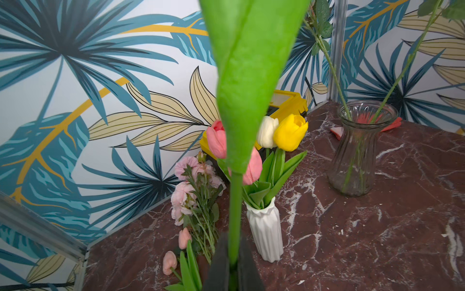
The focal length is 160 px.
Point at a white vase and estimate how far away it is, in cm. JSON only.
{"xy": [264, 218], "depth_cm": 28.0}
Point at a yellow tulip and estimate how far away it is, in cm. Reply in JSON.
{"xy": [289, 132], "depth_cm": 19.7}
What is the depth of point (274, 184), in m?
0.25
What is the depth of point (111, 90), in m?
0.42
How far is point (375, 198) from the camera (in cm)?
41.5
